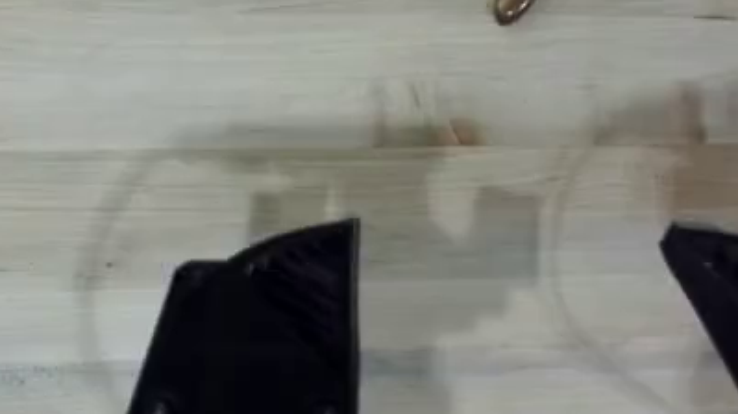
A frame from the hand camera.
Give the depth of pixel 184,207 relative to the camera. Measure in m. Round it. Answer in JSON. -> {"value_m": 0.45}
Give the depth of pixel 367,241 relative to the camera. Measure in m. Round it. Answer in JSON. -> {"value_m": 0.46}
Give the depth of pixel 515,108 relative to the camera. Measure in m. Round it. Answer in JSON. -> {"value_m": 0.47}
